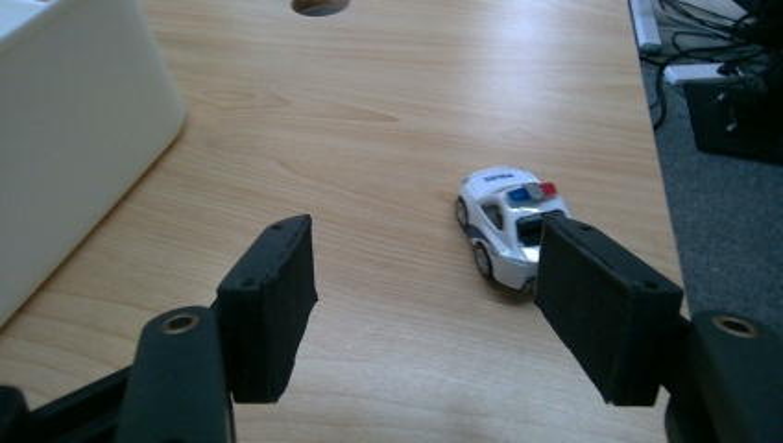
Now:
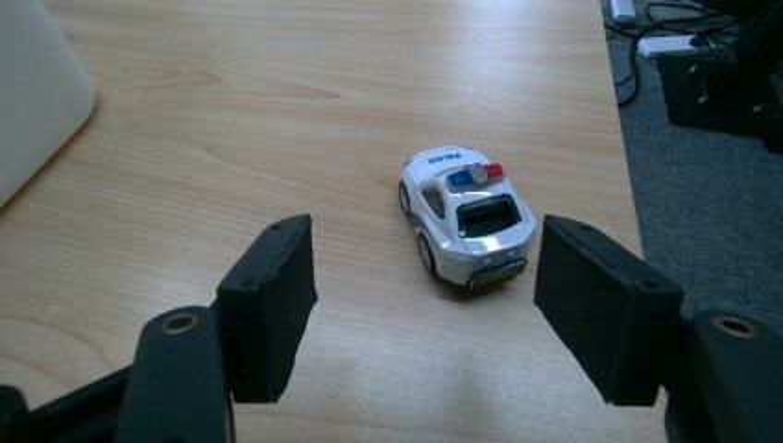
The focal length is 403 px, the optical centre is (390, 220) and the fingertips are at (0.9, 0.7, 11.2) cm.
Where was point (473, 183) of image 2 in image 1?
[531, 199]
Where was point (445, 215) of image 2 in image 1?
[505, 226]
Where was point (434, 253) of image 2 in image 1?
[493, 260]
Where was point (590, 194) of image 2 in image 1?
[629, 213]
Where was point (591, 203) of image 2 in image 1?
[631, 222]
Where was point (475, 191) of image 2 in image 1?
[530, 206]
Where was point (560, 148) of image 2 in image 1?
[601, 171]
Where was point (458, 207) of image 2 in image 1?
[516, 220]
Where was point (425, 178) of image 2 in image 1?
[484, 194]
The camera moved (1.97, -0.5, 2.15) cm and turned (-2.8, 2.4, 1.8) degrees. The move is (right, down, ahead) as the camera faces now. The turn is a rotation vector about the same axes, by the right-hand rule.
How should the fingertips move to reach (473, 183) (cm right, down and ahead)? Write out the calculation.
Match in image 1: (531, 199)
Lens distortion: small
With the camera's turn undone = (531, 199) rotated by (2.8, -2.4, -1.8) degrees = (512, 175)
Shift in x = 512 - 473 = 39 px
Pixels from centre = 512 - 390 = 122 px
Depth = (focal length * move right - pixels from centre * move ahead) / shift = (403 * 1.97 - 122 * 2.15) / 39 = (793.91 - 262.3) / 39 = 531.61 / 39 = 13.6 cm
Right of the camera = (x - centre x) * depth / focal length = (473 - 390) * 13.6 / 403 = 2.8 cm
Down from the camera = (y - centre y) * depth / focal length = (183 - 220) * 13.6 / 403 = -1.2 cm
Offset = (right, down, depth) - fingertips = (2.8, -1.2, 13.6) - (0.9, 0.7, 11.2) = (1.9, -1.9, 2.4) cm
Would the fingertips close on that exact spot? no
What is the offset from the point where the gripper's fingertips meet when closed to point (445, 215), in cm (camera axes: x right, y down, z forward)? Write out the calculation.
Match in image 1: (505, 226)
Lens distortion: small
With the camera's turn undone = (505, 226) rotated by (2.8, -2.4, -1.8) degrees = (487, 203)
Shift in x = 487 - 445 = 42 px
Pixels from centre = 487 - 390 = 97 px
Depth = (focal length * move right - pixels from centre * move ahead) / shift = (403 * 1.97 - 97 * 2.15) / 42 = (793.91 - 208.55) / 42 = 585.36 / 42 = 13.9 cm
Right of the camera = (x - centre x) * depth / focal length = (445 - 390) * 13.9 / 403 = 1.9 cm
Down from the camera = (y - centre y) * depth / focal length = (215 - 220) * 13.9 / 403 = -0.2 cm
Offset = (right, down, depth) - fingertips = (1.9, -0.2, 13.9) - (0.9, 0.7, 11.2) = (1.0, -0.9, 2.7) cm
Would the fingertips close on that exact spot? no
